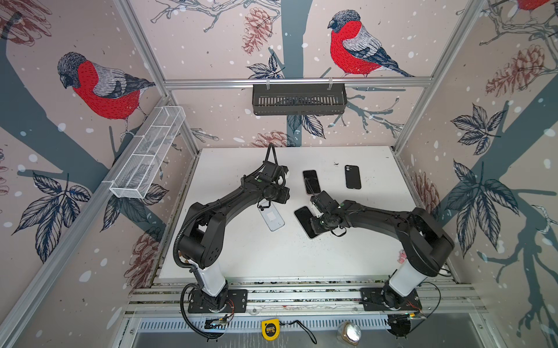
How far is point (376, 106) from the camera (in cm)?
106.9
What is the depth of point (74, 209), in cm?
57.5
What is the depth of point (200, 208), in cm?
49.8
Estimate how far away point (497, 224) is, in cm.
66.4
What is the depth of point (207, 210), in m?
0.511
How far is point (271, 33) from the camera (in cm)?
82.8
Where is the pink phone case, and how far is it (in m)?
(312, 185), 1.078 m
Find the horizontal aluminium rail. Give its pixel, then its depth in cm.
(318, 81), 98.6 cm
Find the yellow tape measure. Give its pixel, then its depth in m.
(268, 326), 0.683 m
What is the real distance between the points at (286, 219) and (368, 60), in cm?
78.0
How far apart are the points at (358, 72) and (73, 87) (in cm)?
99.4
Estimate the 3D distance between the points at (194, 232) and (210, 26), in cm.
75.9
